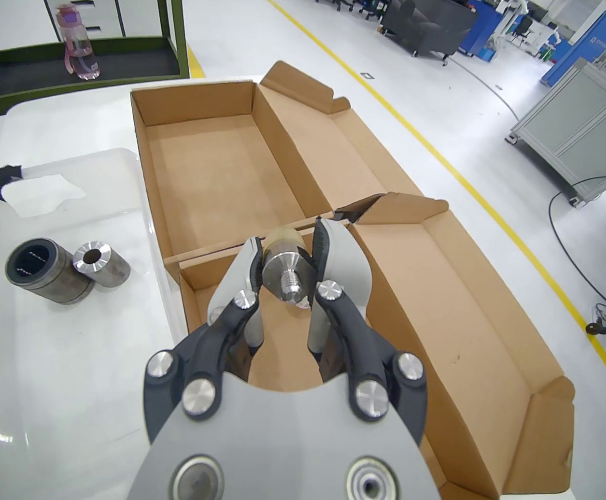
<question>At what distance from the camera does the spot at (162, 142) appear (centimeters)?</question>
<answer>Roughly 38 centimeters.</answer>
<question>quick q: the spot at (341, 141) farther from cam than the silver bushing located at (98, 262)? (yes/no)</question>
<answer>Yes.</answer>
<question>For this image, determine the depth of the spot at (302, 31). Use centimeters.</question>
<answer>Roughly 226 centimeters.</answer>
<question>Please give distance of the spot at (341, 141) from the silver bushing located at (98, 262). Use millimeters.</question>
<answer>Roughly 454 millimeters.</answer>
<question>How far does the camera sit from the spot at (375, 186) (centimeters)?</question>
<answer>Roughly 44 centimeters.</answer>
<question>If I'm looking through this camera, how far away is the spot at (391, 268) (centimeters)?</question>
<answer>Roughly 29 centimeters.</answer>
